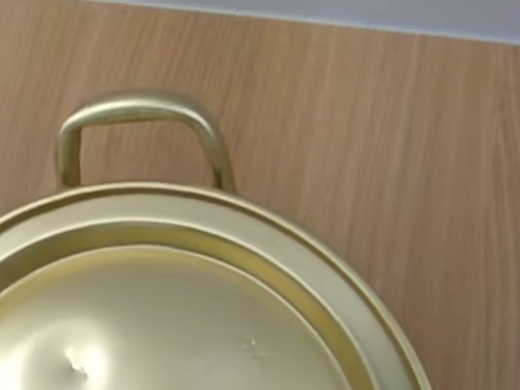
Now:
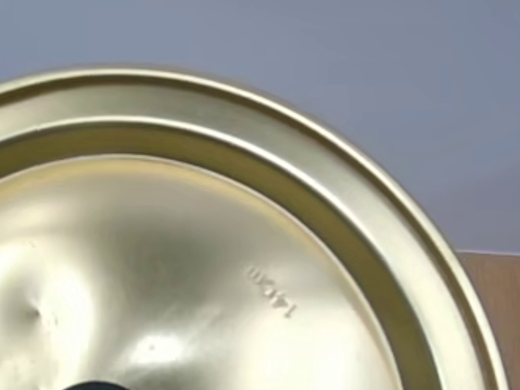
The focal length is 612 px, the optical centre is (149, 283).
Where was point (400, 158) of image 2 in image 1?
out of view
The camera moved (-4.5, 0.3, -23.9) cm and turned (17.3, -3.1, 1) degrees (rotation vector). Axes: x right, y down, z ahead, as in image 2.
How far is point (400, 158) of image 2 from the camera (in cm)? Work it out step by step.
Same point in image 1: out of view, so can't triangulate
Depth by eye ≈ 41.3 cm
